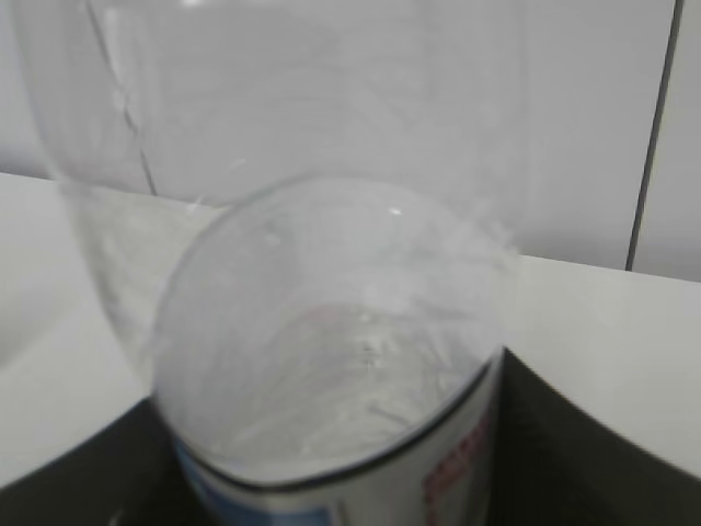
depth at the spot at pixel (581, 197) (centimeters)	33.7
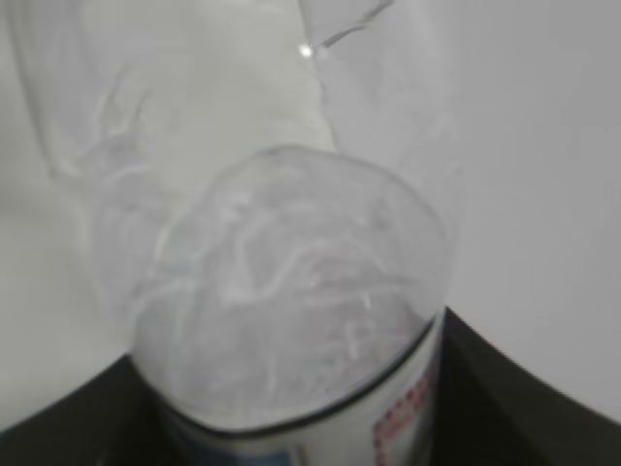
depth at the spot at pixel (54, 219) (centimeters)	21.7
